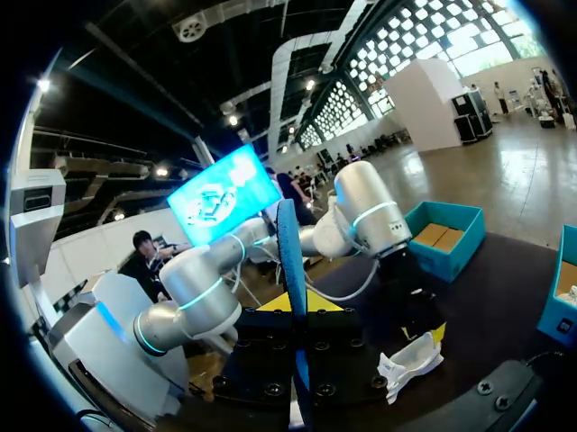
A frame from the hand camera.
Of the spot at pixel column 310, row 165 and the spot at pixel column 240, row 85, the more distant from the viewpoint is the spot at pixel column 310, row 165.
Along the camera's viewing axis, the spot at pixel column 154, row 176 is 4.53 m out.
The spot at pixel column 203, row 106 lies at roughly 4.07 m from the camera.
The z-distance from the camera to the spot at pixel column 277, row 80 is 4.43 m.
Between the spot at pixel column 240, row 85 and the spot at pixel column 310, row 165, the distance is 3.87 m.
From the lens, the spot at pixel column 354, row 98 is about 6.02 m away.
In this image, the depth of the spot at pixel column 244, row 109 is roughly 5.42 m.
